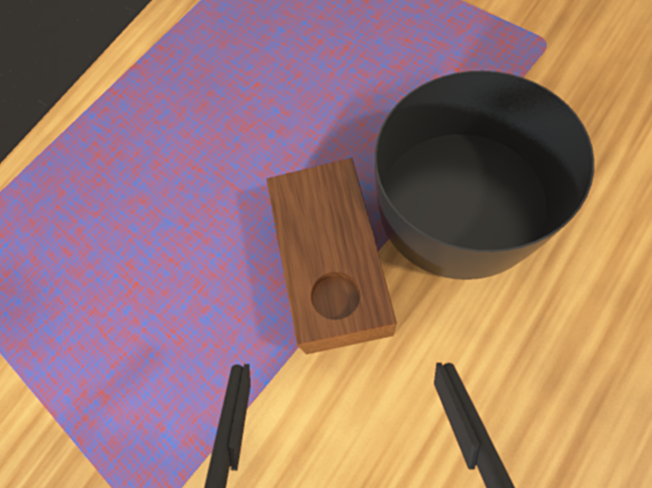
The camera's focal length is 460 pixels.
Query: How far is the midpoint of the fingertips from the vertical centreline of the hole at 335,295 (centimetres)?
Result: about 4.5 centimetres
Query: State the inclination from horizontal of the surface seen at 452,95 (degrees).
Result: about 88 deg
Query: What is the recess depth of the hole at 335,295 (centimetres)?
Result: about 0.8 centimetres
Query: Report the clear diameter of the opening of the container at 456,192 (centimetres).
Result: about 10.2 centimetres
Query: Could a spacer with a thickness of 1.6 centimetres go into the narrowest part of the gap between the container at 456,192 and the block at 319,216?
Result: no
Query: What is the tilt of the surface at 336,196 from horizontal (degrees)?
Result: about 0 deg
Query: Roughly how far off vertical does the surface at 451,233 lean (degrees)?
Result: about 90 deg
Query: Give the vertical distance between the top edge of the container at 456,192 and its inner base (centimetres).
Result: about 5.3 centimetres
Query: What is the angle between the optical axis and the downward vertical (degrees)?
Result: about 22 deg
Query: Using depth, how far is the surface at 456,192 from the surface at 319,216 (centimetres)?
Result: about 9.2 centimetres
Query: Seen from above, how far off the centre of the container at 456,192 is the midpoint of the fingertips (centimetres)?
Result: about 13.0 centimetres
